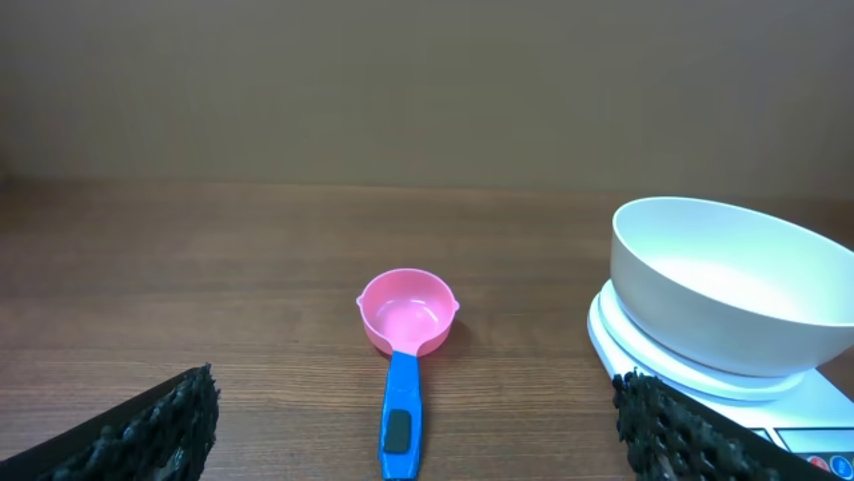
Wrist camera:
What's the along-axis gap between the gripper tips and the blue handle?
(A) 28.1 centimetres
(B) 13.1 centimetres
(B)
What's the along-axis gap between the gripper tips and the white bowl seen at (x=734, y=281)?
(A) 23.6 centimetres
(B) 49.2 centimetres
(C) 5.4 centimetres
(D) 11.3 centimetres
(A)
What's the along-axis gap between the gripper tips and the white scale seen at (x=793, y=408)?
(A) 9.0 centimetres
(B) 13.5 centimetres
(B)
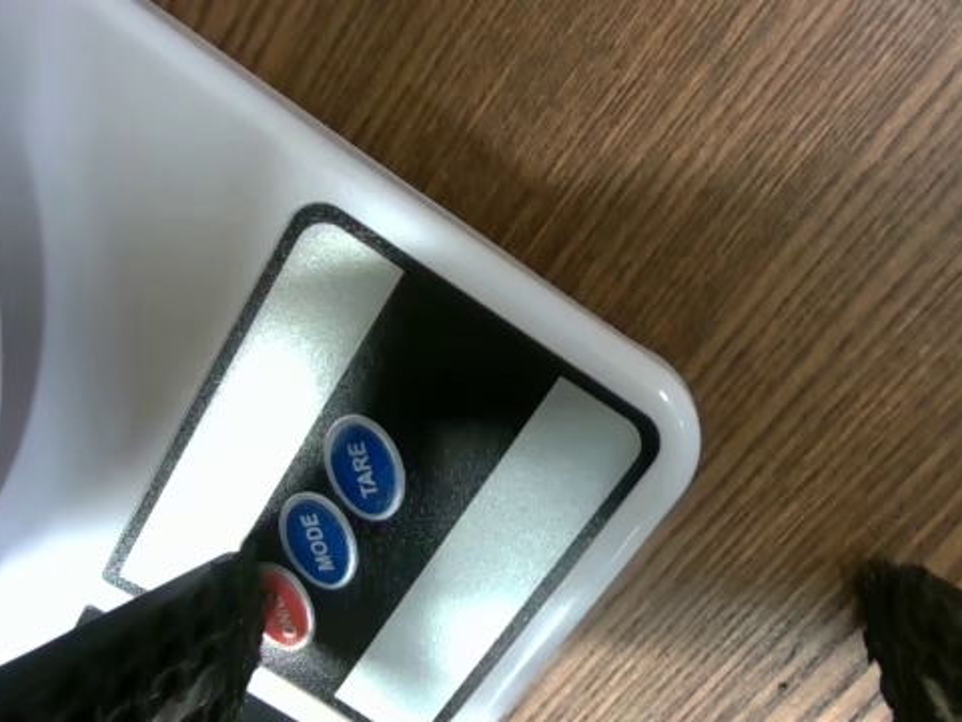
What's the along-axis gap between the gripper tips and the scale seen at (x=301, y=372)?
0.7 centimetres
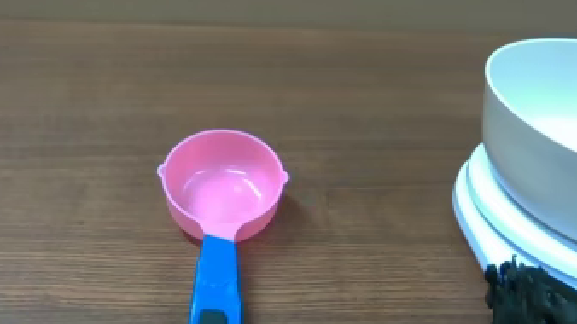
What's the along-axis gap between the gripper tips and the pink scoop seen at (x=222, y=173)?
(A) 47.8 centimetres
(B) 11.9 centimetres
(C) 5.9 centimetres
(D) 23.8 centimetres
(D)
